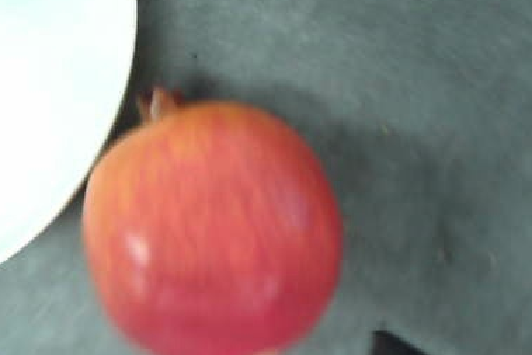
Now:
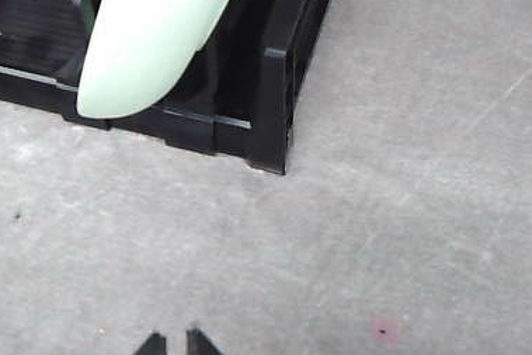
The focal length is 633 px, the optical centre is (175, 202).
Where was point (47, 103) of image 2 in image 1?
out of view
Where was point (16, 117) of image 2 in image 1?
out of view
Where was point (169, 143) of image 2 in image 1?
out of view
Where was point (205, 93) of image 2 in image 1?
out of view
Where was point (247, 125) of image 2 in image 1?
out of view
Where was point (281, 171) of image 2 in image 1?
out of view
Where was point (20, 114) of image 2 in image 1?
out of view
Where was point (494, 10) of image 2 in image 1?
out of view
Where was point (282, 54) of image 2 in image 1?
out of view
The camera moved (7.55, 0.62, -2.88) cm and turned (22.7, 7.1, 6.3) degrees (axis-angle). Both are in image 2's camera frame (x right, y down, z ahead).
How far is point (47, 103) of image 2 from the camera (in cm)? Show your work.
Match in image 1: out of view, so can't triangulate
Depth by eye: about 29.4 cm
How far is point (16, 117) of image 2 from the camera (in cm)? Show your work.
Match in image 1: out of view, so can't triangulate
Depth by eye: about 30.2 cm
